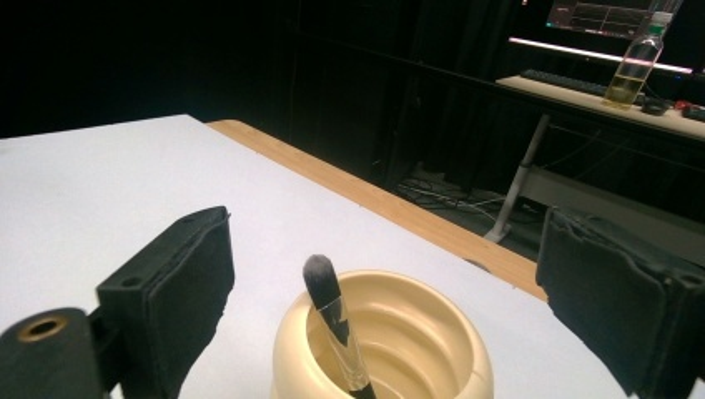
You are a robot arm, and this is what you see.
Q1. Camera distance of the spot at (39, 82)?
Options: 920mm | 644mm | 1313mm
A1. 920mm

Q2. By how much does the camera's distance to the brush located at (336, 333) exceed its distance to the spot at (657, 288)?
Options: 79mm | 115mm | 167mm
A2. 115mm

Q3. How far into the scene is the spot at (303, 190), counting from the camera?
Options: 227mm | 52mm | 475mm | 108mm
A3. 475mm

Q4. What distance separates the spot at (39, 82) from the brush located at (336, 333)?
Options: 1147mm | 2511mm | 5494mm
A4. 1147mm

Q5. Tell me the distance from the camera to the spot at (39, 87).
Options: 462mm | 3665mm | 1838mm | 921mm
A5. 921mm

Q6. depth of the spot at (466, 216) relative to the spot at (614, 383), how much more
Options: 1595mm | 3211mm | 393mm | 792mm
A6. 1595mm

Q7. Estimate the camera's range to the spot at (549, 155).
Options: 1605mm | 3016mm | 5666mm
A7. 1605mm

